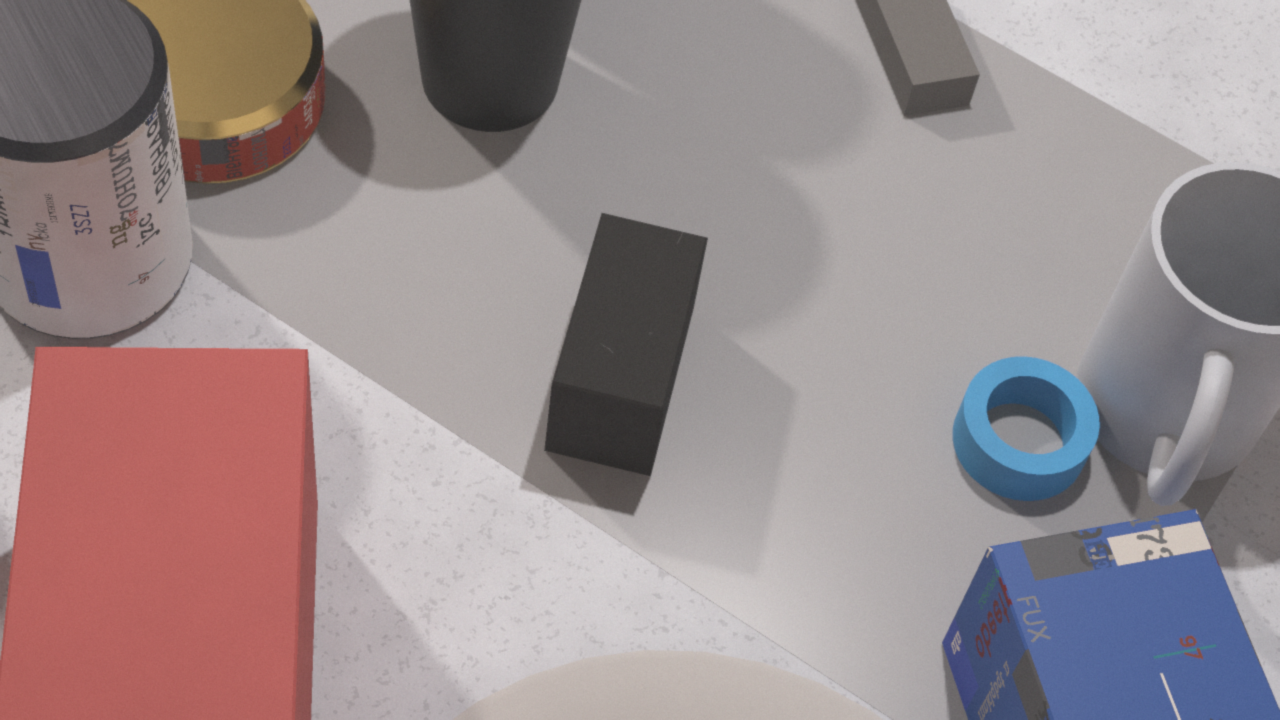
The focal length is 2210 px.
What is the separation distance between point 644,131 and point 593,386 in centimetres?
15.4

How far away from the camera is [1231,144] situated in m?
0.87

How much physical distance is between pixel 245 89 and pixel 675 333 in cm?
18.6

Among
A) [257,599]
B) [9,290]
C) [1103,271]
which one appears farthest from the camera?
[1103,271]

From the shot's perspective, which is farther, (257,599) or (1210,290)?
(1210,290)

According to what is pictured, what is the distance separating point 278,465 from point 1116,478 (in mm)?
309

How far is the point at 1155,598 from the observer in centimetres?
68.0

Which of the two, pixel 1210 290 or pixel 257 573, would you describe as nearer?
pixel 257 573

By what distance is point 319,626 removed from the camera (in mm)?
727

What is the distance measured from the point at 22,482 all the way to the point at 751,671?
0.24 m

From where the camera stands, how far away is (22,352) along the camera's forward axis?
77.3 cm

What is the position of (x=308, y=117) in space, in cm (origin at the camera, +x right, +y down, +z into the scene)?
(-12.3, -9.0, 81.8)

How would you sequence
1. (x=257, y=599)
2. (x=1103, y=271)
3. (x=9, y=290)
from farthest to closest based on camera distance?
1. (x=1103, y=271)
2. (x=9, y=290)
3. (x=257, y=599)

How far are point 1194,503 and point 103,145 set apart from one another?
39.4 cm

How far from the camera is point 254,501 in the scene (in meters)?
0.64

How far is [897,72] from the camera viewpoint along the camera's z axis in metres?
0.86

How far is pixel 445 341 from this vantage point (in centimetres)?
79.1

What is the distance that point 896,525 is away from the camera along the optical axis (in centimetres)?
76.7

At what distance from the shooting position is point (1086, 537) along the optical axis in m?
0.69

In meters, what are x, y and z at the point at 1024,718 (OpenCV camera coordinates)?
(0.118, 0.110, 0.677)

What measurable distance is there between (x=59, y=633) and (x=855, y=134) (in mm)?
385

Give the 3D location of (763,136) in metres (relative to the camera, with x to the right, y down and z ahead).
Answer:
(0.048, -0.086, 0.854)
